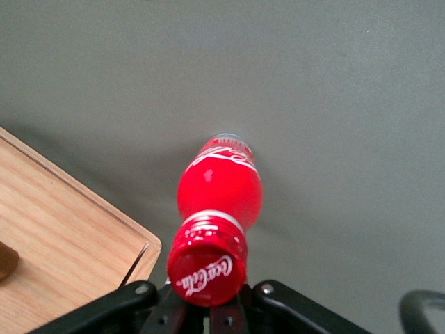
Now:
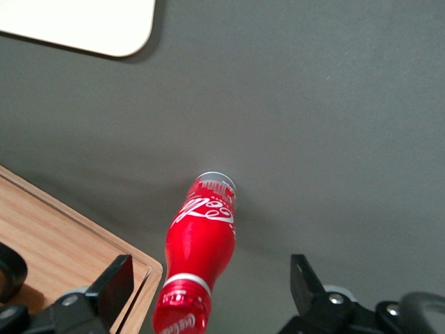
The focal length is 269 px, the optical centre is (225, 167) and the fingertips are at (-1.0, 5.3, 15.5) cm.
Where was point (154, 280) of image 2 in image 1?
[152, 256]
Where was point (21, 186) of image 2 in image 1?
[1, 135]
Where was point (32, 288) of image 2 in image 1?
[4, 245]
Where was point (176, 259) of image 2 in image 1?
[197, 198]
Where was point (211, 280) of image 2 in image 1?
[243, 224]
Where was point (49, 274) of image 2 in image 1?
[27, 232]
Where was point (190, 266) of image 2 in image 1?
[217, 203]
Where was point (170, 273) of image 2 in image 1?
[189, 213]
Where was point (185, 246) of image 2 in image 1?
[207, 187]
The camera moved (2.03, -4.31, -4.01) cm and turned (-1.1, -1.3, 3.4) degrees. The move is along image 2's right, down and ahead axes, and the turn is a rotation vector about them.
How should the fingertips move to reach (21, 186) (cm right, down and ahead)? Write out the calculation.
In image 1: (1, 135)
Lens distortion: small
Without the rotation = (1, 135) rotated by (1.1, 1.3, -3.4) degrees = (9, 143)
Disparity in y = 143 − 186 = -43 px
Pixels from centre = 143 − 167 = -24 px
Depth = (focal length × move down − pixels from centre × move ahead) / disparity = (269 × (-4.31) − (-24) × (-4.01)) / (-43) = (-1159.39 − 96.24) / (-43) = -1255.63 / (-43) = 29.2 cm
Right of the camera ≈ -22.5 cm
Down from the camera ≈ 2.1 cm
Offset = (right, down, depth) − fingertips = (-22.5, 2.1, 29.2) − (-1.0, 5.3, 15.5) = (-21.5, -3.2, 13.7) cm
Between the fingers? no
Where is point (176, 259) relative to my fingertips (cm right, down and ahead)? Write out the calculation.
In image 1: (197, 198)
Lens distortion: small
Without the rotation = (197, 198) rotated by (1.1, 1.3, -3.4) degrees = (205, 194)
Disparity in y = 194 − 259 = -65 px
Pixels from centre = 194 − 167 = 27 px
Depth = (focal length × move down − pixels from centre × move ahead) / disparity = (269 × (-4.31) − 27 × (-4.01)) / (-65) = (-1159.39 − (-108.27)) / (-65) = -1051.12 / (-65) = 16.2 cm
Right of the camera = (x − centre x) × depth / focal length = (176 − 225) × 16.2 / 269 = -3.0 cm
Down from the camera = (y − centre y) × depth / focal length = (259 − 167) × 16.2 / 269 = 5.5 cm
Offset = (right, down, depth) − fingertips = (-3.0, 5.5, 16.2) − (-1.0, 5.3, 15.5) = (-2.0, 0.2, 0.7) cm
Between the fingers? maybe
